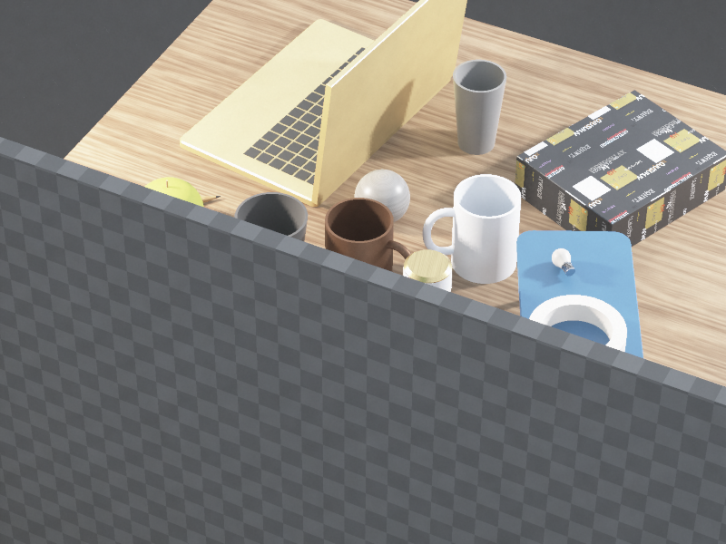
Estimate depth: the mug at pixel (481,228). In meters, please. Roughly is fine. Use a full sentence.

The camera is separated from the mug at pixel (481,228) by 2.6 m.

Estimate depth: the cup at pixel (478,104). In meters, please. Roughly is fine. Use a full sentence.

The camera is separated from the cup at pixel (478,104) by 2.8 m.

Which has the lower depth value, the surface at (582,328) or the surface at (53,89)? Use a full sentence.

Of the surface at (582,328) and the surface at (53,89), nearest the camera position is the surface at (582,328).

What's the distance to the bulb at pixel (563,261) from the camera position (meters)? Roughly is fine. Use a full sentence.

The distance from the camera to the bulb at pixel (563,261) is 2.5 m.

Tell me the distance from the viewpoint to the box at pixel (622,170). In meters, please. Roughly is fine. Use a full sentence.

The box at pixel (622,170) has a depth from the camera of 2.7 m.

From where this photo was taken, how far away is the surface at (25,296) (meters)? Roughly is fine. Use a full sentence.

The camera sees the surface at (25,296) at a depth of 2.2 m.

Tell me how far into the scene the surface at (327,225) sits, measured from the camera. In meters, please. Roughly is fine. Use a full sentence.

The scene depth at the surface at (327,225) is 2.6 m.

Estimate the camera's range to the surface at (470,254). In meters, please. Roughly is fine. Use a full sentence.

The distance from the camera to the surface at (470,254) comes out to 2.6 m.

